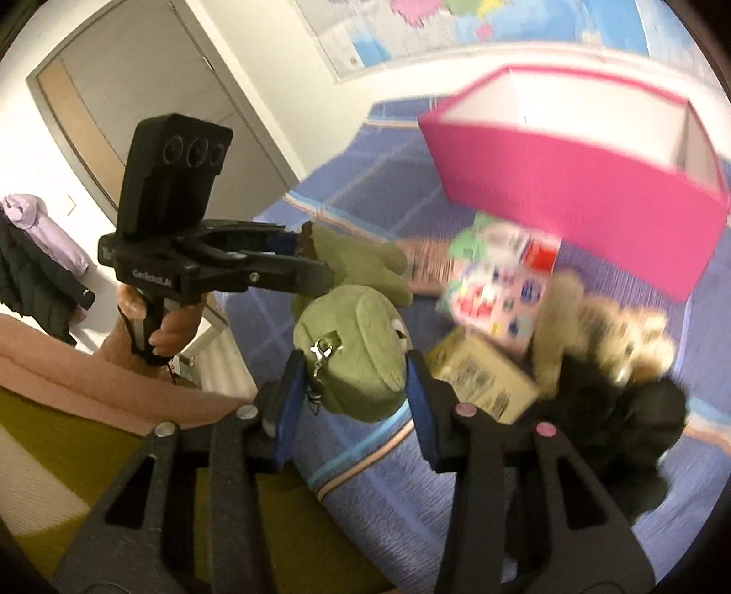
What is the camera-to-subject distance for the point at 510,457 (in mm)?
61

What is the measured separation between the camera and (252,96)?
1.11m

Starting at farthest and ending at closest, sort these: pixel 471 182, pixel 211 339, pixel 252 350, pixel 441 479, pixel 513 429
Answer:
pixel 211 339, pixel 252 350, pixel 471 182, pixel 441 479, pixel 513 429

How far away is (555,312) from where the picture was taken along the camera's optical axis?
133 mm

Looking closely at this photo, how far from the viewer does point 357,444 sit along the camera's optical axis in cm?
16.6

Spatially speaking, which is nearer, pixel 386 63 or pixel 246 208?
pixel 386 63

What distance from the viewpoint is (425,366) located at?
10.3 centimetres

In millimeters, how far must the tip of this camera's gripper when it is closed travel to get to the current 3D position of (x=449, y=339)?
69

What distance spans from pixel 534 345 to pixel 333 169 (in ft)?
1.56

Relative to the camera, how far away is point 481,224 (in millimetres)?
250

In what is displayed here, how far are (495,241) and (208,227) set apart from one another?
0.23 meters

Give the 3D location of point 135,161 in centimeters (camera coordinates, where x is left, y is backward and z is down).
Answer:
(11.7, -10.4, -6.7)

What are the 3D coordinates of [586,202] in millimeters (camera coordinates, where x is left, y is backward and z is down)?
(-172, -150, -63)

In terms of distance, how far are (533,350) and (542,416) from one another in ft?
0.14

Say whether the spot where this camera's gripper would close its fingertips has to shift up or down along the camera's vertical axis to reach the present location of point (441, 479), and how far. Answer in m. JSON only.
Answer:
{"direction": "down", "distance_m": 0.077}

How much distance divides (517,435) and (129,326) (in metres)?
0.23

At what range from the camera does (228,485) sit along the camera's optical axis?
0.05 m

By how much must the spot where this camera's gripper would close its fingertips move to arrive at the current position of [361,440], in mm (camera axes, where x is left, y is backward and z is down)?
(-3, -38, 65)

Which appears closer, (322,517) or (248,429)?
(248,429)

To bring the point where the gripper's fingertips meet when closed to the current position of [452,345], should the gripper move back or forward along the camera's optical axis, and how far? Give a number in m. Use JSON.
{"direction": "forward", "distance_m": 0.035}

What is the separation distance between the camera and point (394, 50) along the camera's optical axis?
43.4cm

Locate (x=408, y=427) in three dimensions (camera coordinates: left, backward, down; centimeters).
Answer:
(-3.4, -16.2, 9.0)

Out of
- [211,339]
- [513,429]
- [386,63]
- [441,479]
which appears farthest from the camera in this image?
[211,339]

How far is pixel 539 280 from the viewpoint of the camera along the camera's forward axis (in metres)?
0.17

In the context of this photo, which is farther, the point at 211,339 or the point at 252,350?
the point at 211,339

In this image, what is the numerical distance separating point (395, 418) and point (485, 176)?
216 millimetres
